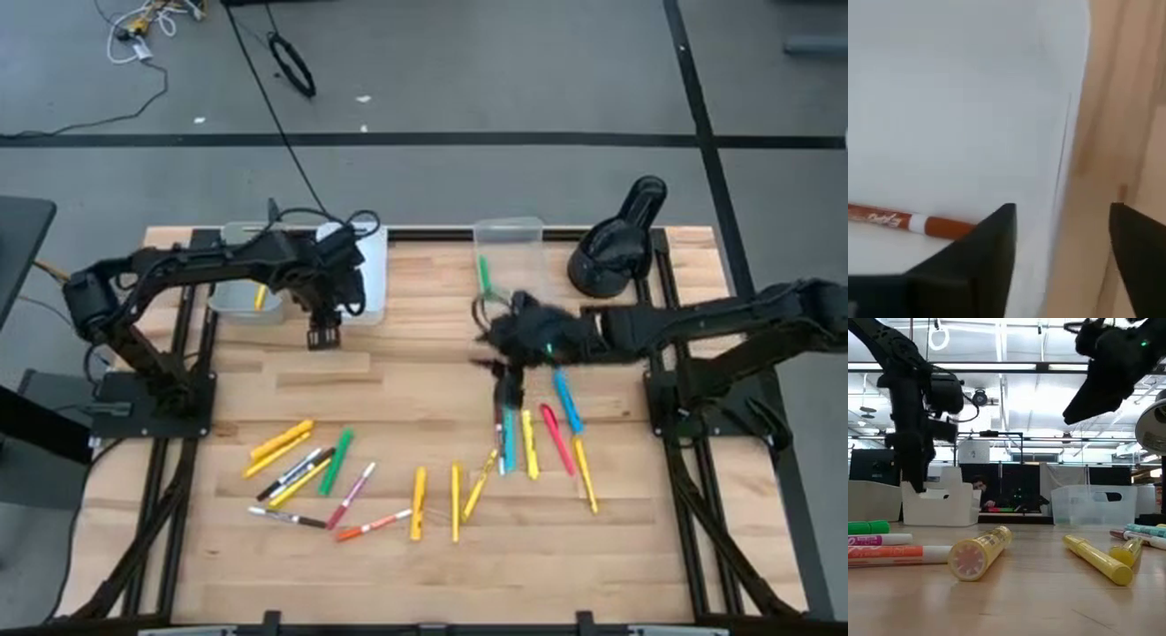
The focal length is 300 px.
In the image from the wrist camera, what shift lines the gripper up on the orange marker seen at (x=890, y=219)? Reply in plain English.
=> Needs 10.5 cm to the left and 4.0 cm down to point at the orange marker seen at (x=890, y=219).
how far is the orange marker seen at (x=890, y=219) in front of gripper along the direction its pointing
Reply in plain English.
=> 6.8 cm.
